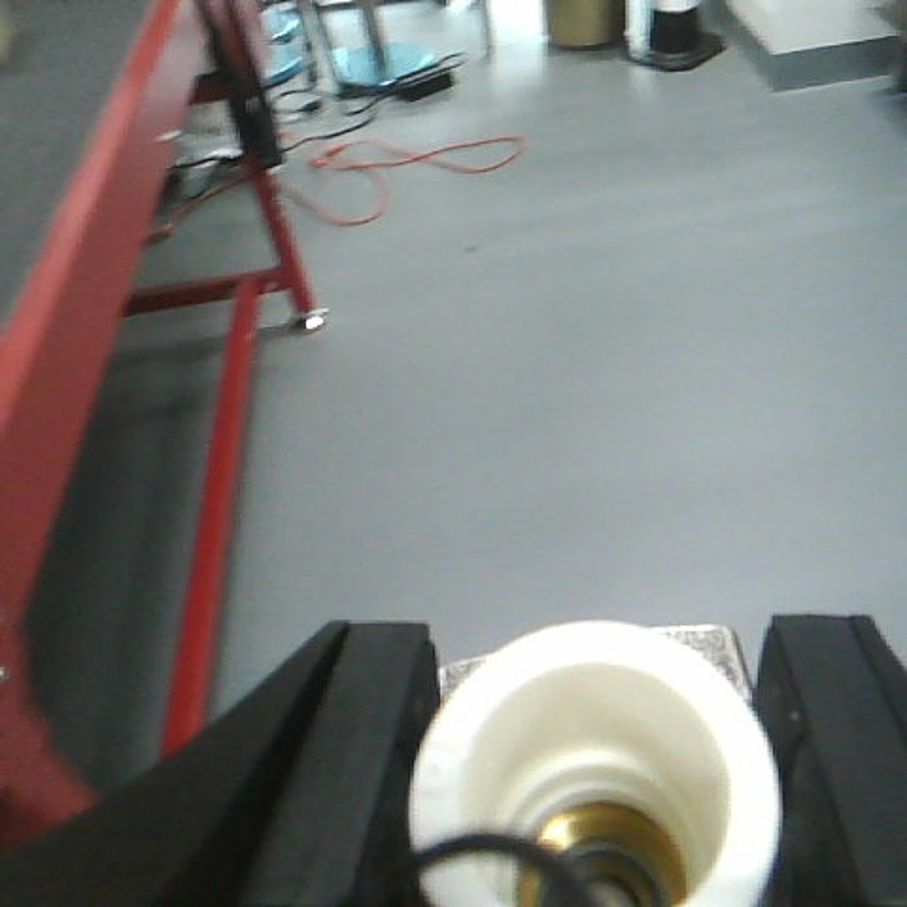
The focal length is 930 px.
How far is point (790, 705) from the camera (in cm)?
10.6
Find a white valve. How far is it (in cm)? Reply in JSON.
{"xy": [567, 700], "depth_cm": 12.6}
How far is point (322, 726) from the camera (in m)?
0.10
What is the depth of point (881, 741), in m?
0.10
